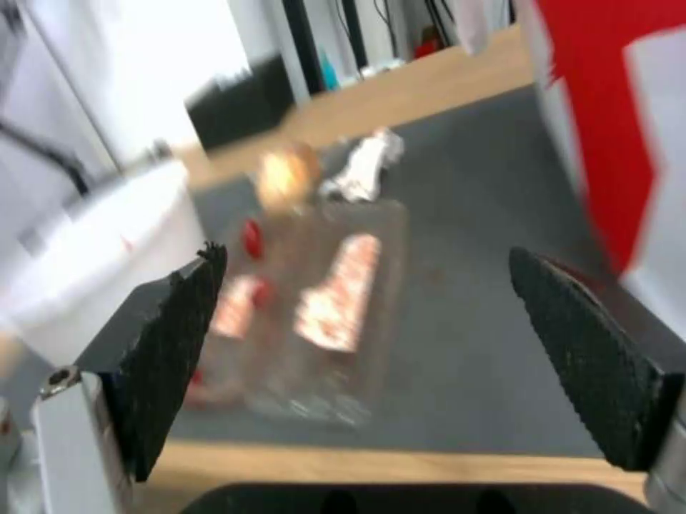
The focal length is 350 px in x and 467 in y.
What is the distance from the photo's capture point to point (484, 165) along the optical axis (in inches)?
15.23

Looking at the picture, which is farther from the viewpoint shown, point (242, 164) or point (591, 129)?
point (242, 164)

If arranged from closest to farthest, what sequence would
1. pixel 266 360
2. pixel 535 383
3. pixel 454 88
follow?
1. pixel 535 383
2. pixel 266 360
3. pixel 454 88

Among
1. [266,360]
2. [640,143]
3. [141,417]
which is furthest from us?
[266,360]

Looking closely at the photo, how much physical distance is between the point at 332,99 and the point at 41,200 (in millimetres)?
833

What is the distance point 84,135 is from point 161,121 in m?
0.246

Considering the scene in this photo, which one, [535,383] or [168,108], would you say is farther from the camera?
[168,108]

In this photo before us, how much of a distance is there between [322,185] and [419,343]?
0.854ft

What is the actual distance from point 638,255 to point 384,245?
0.684 ft

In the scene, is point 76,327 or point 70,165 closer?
point 76,327

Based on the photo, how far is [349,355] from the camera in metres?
0.293

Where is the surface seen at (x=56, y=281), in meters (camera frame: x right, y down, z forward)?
(-0.367, 0.024, 0.438)

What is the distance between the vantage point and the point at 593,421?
0.283 ft

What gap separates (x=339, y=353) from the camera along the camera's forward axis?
0.297 meters

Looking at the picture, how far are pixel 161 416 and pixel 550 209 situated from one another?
0.333m

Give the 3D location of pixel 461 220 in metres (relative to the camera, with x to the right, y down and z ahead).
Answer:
(0.116, -0.027, 0.345)

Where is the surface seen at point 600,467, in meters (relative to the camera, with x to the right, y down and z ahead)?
(0.137, 0.085, 0.184)

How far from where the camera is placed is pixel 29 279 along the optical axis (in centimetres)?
41.4

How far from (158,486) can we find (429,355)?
9.16 inches

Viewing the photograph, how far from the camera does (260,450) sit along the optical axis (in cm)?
26.6

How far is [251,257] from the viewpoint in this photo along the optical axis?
1.415 feet

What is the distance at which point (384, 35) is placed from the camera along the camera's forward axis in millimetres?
1913

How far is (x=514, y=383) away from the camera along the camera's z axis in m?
0.232
